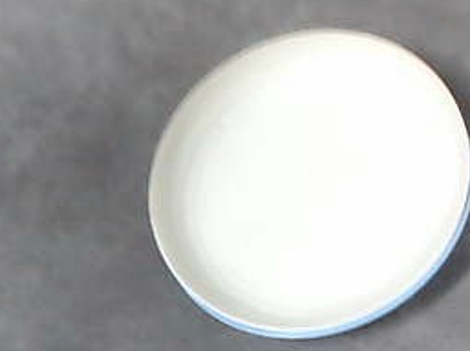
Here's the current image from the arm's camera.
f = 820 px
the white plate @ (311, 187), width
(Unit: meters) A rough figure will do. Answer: 0.20 m
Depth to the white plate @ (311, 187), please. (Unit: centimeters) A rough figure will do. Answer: 52 cm
